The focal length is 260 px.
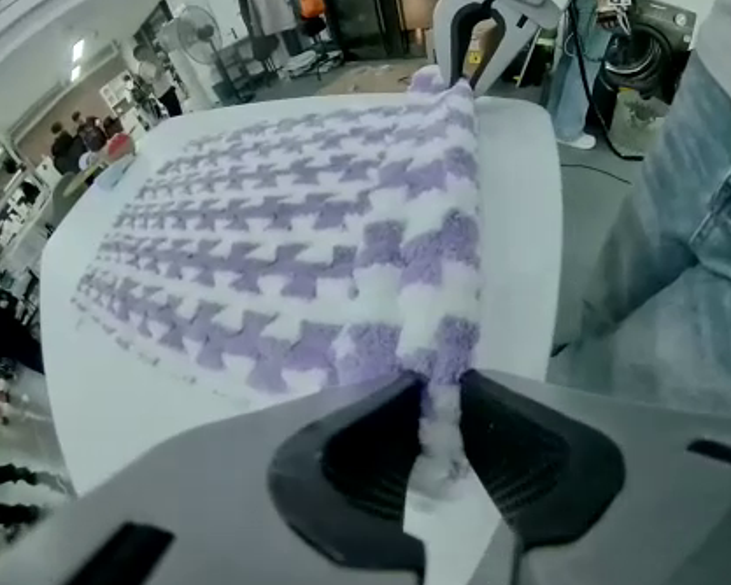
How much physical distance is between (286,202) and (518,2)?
278mm

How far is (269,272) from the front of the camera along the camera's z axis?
0.633 ft

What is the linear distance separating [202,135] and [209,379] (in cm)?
44.6

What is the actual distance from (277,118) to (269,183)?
0.181 meters

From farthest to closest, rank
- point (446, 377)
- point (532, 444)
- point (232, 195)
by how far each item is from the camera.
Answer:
point (232, 195) → point (446, 377) → point (532, 444)

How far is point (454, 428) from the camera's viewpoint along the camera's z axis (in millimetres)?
106

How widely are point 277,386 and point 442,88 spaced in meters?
0.296

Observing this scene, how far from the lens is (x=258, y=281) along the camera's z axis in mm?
191

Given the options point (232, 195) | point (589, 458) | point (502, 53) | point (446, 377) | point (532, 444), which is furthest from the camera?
point (232, 195)

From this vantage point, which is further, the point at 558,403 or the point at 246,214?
the point at 246,214

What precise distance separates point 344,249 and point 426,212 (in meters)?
0.064

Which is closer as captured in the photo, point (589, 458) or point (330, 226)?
point (589, 458)

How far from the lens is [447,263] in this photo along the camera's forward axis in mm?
120

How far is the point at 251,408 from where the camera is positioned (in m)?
0.167

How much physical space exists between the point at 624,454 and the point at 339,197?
220 millimetres

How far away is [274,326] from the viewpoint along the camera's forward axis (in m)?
0.176

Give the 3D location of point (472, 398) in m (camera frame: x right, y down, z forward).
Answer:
(0.038, 0.041, 0.093)

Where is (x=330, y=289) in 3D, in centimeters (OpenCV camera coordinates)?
(-2.1, -0.1, 16.7)

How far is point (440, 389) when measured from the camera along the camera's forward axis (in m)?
0.107

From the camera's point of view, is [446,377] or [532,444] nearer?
[532,444]

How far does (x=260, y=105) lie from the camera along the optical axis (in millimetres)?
408

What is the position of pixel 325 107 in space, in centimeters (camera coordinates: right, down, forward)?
(-7.0, -25.8, 33.1)

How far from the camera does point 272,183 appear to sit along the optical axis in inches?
10.11
